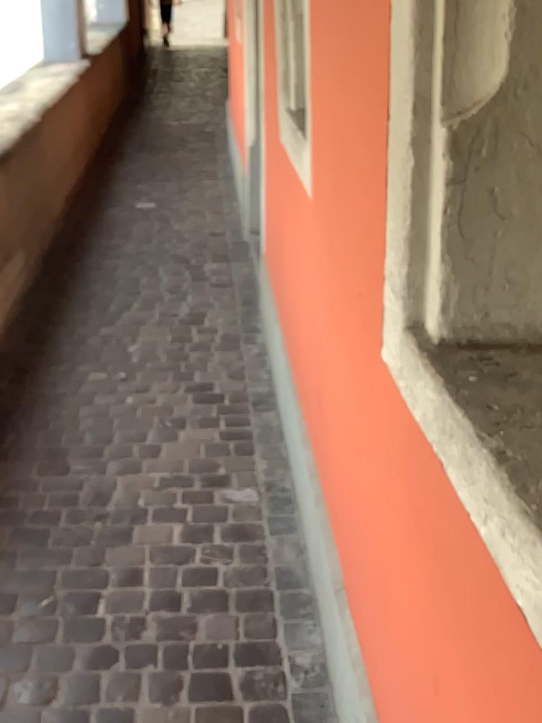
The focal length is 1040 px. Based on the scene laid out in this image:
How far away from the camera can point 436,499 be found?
1.24m

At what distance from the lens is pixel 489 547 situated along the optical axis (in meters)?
1.03

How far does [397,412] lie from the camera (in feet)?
4.78

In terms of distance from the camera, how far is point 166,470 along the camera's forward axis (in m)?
3.04

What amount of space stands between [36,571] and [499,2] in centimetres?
185

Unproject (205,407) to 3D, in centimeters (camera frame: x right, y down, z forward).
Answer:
(-22, 15, 343)

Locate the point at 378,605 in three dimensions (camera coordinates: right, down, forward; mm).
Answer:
(174, 393, 1697)

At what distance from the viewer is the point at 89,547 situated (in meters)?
2.66

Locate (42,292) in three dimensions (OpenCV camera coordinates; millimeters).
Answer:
(-1013, -308, 4534)

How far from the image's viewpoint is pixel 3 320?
13.7ft

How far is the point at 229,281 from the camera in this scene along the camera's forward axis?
15.2 ft

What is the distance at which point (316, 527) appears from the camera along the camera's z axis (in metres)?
2.77

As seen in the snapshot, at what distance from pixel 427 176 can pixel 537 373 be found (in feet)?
0.92

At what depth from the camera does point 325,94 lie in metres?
1.67

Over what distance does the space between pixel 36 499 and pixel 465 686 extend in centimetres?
196

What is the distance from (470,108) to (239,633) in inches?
57.1
